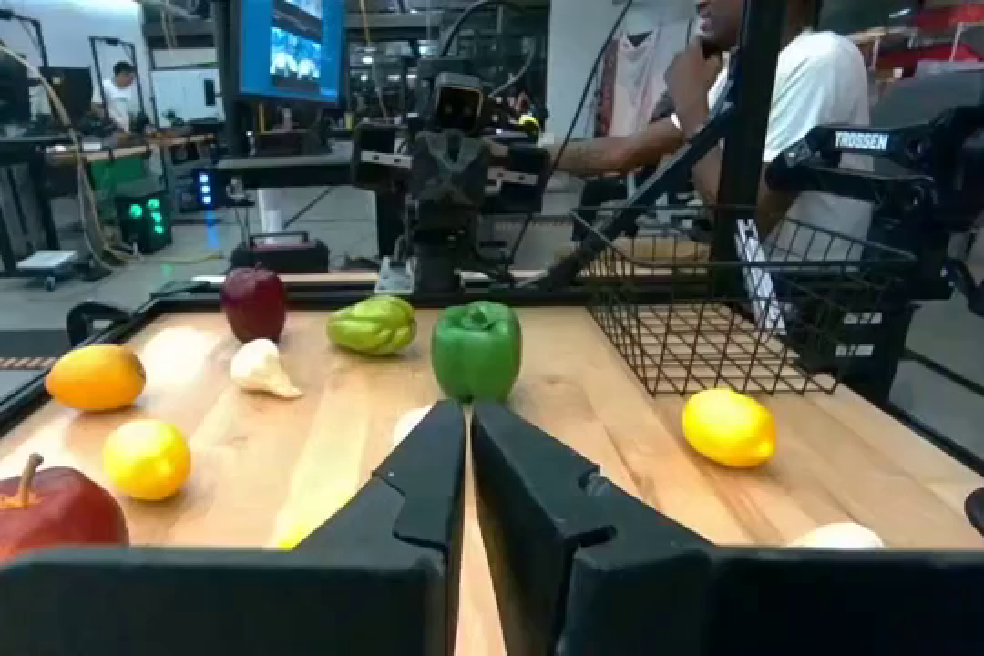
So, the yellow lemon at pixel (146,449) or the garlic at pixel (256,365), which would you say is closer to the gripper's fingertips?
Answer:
yellow lemon
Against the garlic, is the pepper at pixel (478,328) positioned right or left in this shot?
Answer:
right
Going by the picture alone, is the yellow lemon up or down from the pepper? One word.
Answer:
down
